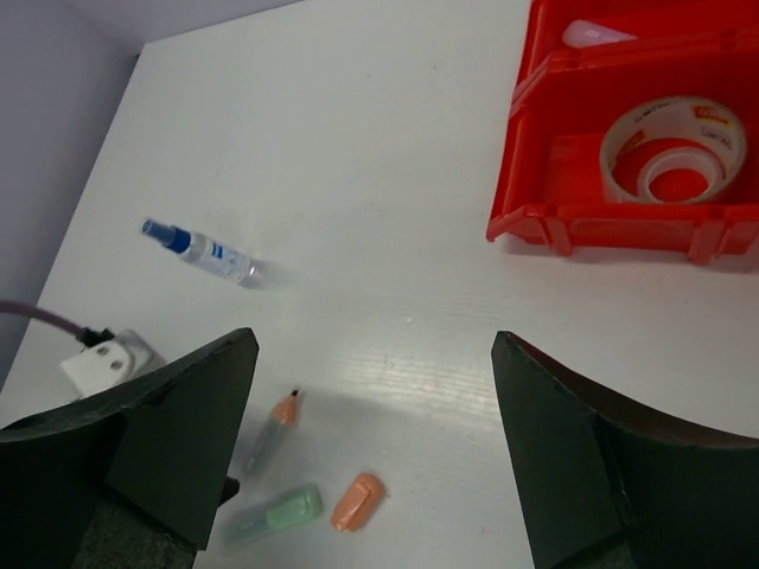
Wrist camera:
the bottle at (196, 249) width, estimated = 2.9 centimetres.
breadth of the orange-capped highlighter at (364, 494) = 2.6 centimetres.
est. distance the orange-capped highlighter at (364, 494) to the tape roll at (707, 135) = 35.9 centimetres.
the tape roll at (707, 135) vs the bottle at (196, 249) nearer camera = The tape roll.
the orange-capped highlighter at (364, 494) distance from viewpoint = 35.5 centimetres.
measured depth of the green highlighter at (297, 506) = 37.6 centimetres.
